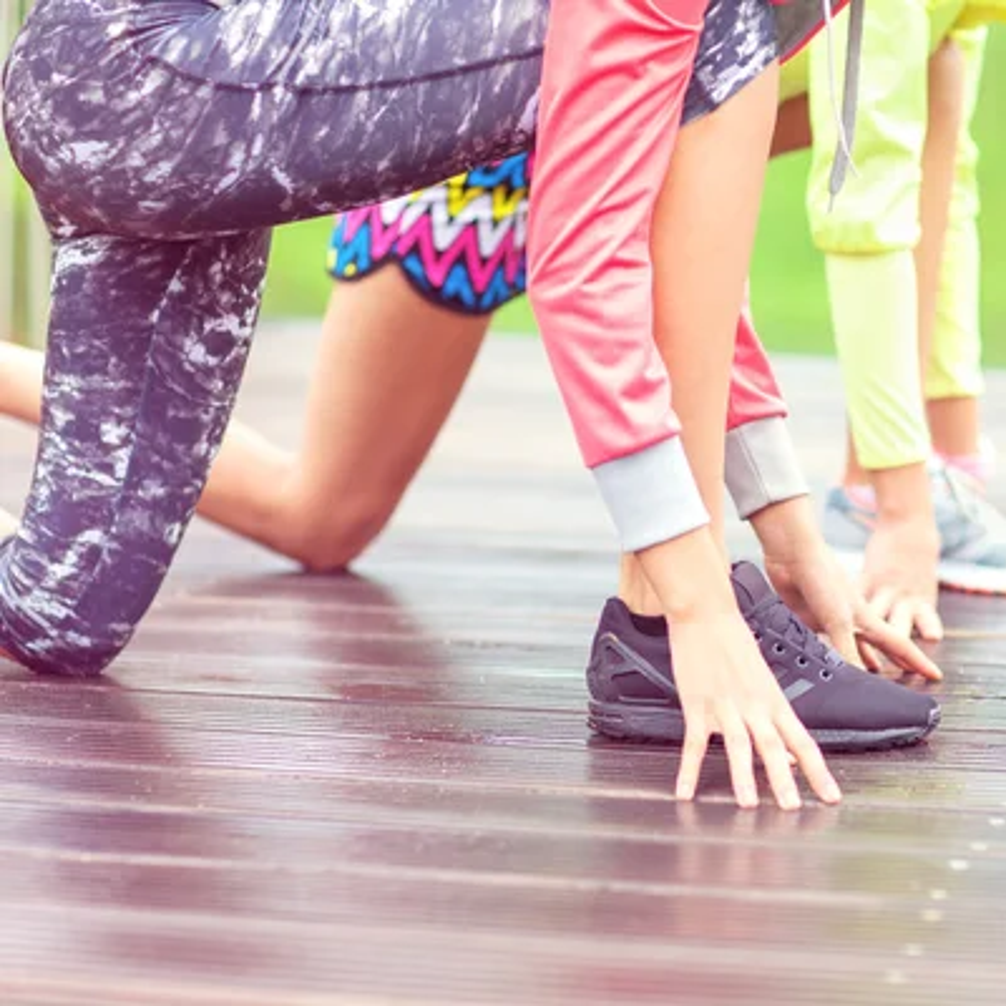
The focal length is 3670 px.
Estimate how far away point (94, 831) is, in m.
2.218
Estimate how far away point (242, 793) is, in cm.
230.8
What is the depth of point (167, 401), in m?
2.592
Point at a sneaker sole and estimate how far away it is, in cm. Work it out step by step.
Pixel: (677, 730)
Opposite edges: (587, 720), (936, 728)
Size in the image = √((936 − 587)² + (728 − 720)²) = 349 px
Real size ≈ 23.4 cm
Depth = focal length × real size ÷ size in the image = 3670 × 23.4 ÷ 349 = 246.1 cm
